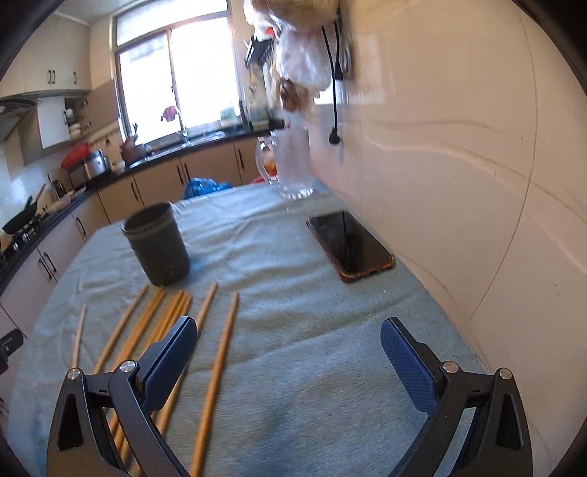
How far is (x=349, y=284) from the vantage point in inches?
10.41

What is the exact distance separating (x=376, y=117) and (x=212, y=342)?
0.539 meters

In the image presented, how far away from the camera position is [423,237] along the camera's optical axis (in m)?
0.399

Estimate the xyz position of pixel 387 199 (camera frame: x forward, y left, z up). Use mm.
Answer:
(497, -236, 130)

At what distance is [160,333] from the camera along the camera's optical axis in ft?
0.727

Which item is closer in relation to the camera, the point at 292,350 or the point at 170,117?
the point at 292,350

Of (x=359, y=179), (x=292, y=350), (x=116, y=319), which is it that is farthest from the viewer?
(x=359, y=179)

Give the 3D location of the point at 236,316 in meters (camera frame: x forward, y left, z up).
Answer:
(0.243, 0.059, -0.070)

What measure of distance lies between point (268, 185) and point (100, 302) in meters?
0.482

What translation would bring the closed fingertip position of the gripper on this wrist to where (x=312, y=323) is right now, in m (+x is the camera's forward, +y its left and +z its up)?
(0.096, -0.023, -0.036)

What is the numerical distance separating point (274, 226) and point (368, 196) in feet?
1.067

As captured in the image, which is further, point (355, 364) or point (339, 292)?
point (339, 292)

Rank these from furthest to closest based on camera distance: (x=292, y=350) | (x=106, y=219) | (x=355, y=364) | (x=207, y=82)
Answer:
(x=207, y=82)
(x=106, y=219)
(x=292, y=350)
(x=355, y=364)

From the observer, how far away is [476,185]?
23.8cm

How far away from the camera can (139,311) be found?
0.841 feet

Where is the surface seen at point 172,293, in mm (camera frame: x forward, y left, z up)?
(282, 162, -56)

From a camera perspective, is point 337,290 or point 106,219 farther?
point 106,219

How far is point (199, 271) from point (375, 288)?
0.805ft

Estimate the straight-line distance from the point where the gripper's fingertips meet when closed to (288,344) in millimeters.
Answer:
94

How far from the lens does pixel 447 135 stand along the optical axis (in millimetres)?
259

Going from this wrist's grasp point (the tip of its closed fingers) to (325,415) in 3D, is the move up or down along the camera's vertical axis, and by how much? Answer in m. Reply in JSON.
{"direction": "down", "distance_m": 0.093}

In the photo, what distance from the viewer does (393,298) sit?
23.6 cm

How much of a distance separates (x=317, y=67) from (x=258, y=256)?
0.601 m

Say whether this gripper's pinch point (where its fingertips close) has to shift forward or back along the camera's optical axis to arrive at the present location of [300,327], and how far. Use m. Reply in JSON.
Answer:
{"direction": "forward", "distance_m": 0.094}

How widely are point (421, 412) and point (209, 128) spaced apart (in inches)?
83.65

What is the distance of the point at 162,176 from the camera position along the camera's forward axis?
4.202 ft

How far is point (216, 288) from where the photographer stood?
0.926ft
